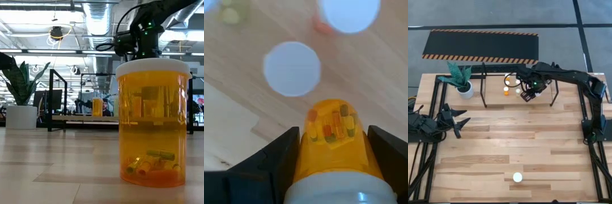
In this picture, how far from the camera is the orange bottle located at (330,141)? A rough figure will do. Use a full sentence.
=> The orange bottle located at (330,141) lies at roughly 9cm from the camera.
